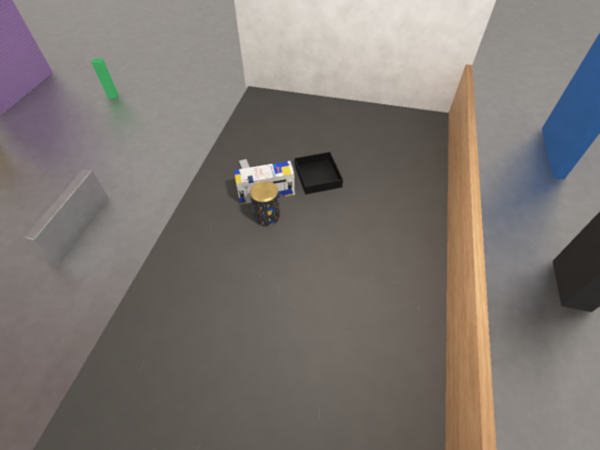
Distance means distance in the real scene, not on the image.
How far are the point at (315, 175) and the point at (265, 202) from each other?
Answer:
25.9 cm
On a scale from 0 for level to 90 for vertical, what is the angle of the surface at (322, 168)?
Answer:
0 deg
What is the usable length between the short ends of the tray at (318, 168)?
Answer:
12.5 cm
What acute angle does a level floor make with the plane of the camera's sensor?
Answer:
38 deg
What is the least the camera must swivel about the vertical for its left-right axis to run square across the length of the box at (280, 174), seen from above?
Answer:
77 deg
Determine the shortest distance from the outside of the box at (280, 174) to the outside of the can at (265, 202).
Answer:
2.6 cm
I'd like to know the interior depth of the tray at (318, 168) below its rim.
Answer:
3.1 cm
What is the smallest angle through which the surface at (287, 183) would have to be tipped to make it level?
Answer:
90 deg
